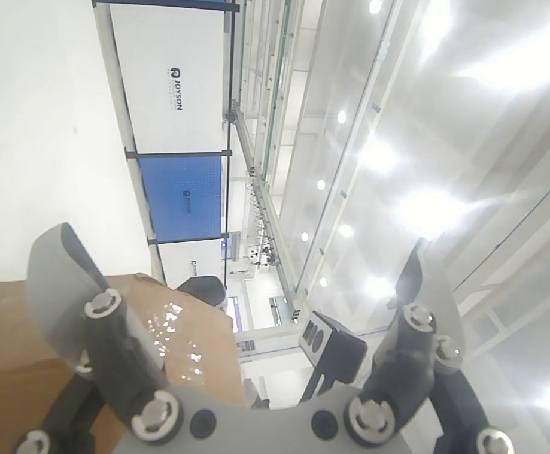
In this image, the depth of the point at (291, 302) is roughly 281 in.
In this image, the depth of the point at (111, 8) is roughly 92 in.
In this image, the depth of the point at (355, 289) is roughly 274 in.
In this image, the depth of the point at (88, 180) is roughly 13 in.
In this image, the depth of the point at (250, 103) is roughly 254 in.
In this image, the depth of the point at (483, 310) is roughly 226 in.
